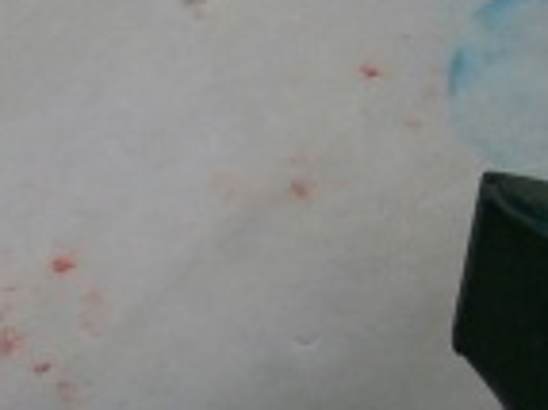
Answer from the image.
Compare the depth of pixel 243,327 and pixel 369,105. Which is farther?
Comparing pixel 369,105 and pixel 243,327, the more distant object is pixel 369,105.

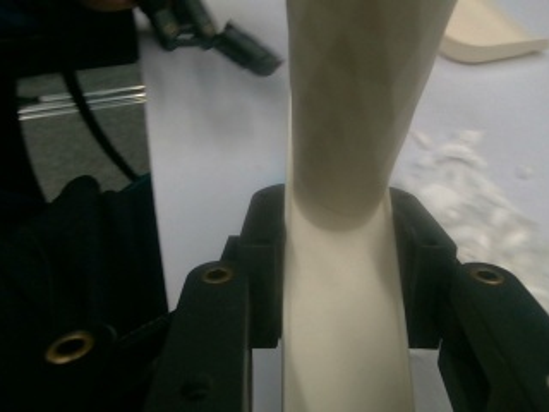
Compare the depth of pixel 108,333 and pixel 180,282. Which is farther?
Comparing pixel 180,282 and pixel 108,333, the more distant object is pixel 180,282.

